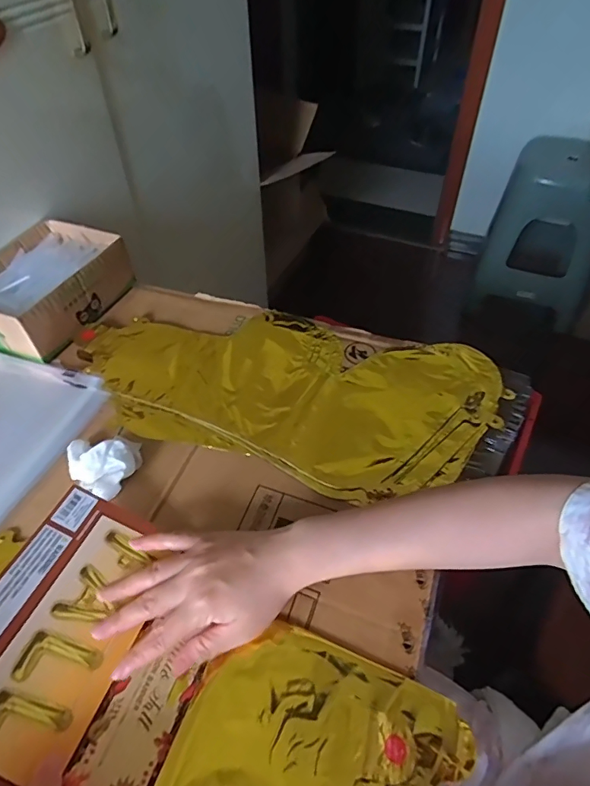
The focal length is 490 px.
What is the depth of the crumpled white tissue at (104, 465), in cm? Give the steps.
Edge pixels: (67, 463), (142, 463)
True size ~ 6.9 cm
Size in the image = 142 - 67 = 75 px
Depth = focal length * true size / size in the image = 490 * 6.9 / 75 = 45.1 cm
